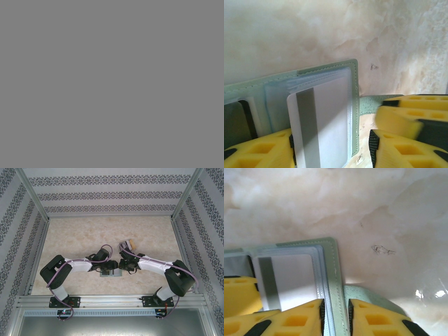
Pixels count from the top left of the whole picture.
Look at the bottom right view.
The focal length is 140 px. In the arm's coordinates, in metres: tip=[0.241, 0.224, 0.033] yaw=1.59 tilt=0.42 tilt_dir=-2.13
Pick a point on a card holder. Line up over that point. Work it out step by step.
Card holder: at (329, 243)
Going straight down, the gripper lands at: (346, 290)
Offset right in the image ~ -0.014 m
Offset up in the image ~ 0.038 m
Image right, in the arm's axes = (cos(yaw), sin(yaw)) = (cos(1.59), sin(1.59)) = (-0.019, 1.000)
Image up, in the arm's axes = (-sin(yaw), cos(yaw)) = (-1.000, -0.019)
Move = offset right * image right + offset up * image up = -0.014 * (-0.019, 1.000) + 0.038 * (-1.000, -0.019) = (-0.038, -0.015) m
New position = tip + move = (0.241, 0.224) + (-0.038, -0.015) = (0.203, 0.209) m
Length of the move = sqrt((-0.038)**2 + (-0.015)**2) = 0.041 m
Lined up already (within 0.02 m)? 0.041 >= 0.02, so no
